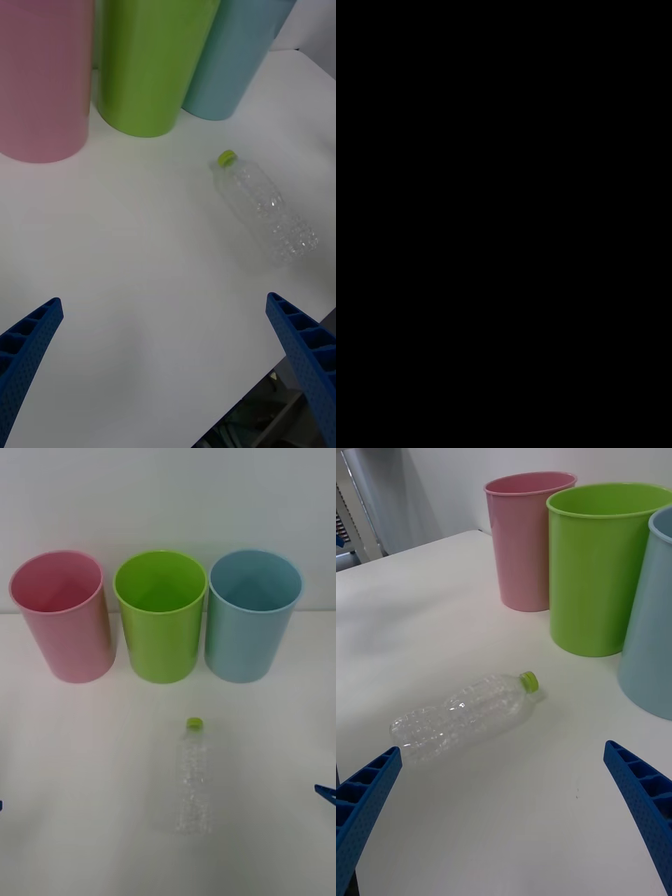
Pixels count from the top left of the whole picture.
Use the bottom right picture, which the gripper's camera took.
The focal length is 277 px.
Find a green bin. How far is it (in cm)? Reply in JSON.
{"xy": [601, 566], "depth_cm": 36.0}
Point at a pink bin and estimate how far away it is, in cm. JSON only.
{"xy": [526, 538], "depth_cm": 47.2}
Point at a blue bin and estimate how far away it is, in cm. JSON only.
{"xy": [654, 623], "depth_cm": 31.2}
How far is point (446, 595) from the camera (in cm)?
67.3
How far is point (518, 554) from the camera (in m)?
0.497
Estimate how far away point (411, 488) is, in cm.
139.4
